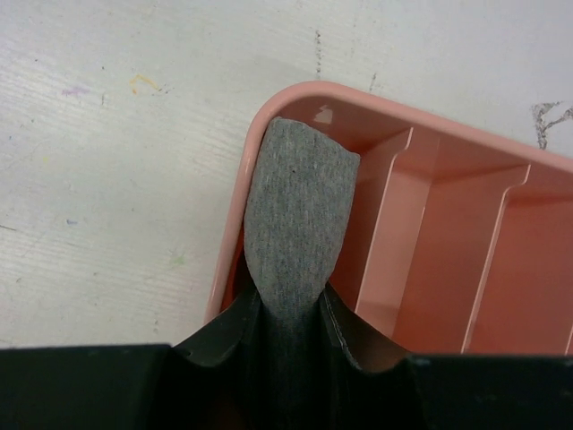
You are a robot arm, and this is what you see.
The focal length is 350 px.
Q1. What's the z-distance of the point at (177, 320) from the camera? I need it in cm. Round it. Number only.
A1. 21

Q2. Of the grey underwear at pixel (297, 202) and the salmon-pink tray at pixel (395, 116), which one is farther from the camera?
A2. salmon-pink tray

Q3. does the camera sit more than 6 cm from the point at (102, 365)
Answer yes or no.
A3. No.

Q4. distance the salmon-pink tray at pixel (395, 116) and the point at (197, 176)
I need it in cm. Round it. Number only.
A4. 11

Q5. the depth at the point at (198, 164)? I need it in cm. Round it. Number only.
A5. 20

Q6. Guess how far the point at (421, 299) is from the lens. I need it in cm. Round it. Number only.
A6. 22

